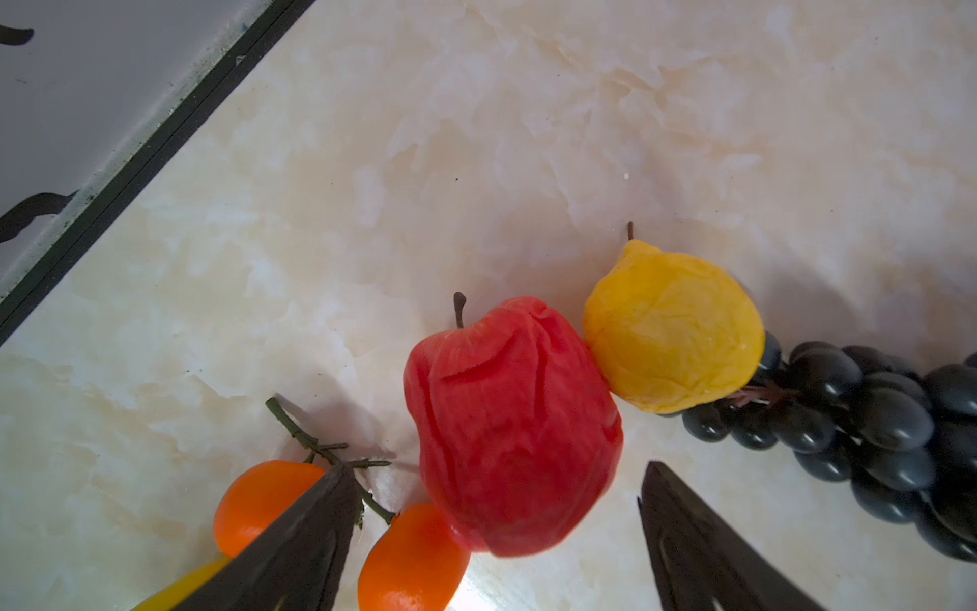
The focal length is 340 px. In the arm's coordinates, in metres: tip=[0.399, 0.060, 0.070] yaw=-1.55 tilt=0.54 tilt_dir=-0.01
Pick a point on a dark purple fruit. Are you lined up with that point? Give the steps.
Dark purple fruit: at (893, 421)
Going straight down, the gripper lands at: (493, 486)
Offset right in the image ~ 0.125 m
Offset up in the image ~ 0.013 m
Image right, in the arm's axes = (cos(yaw), sin(yaw)) = (cos(-1.55), sin(-1.55)) = (0.021, -1.000)
Image up, in the arm's axes = (-sin(yaw), cos(yaw)) = (1.000, 0.021)
Move = offset right * image right + offset up * image up = 0.125 * (0.021, -1.000) + 0.013 * (1.000, 0.021) = (0.016, -0.125) m
Target = tip + move = (0.399, 0.060) + (0.016, -0.125) = (0.415, -0.065) m
Distance to move = sqrt(0.016**2 + (-0.125)**2) = 0.126 m
Lined up (within 0.02 m)? 0.126 >= 0.02, so no
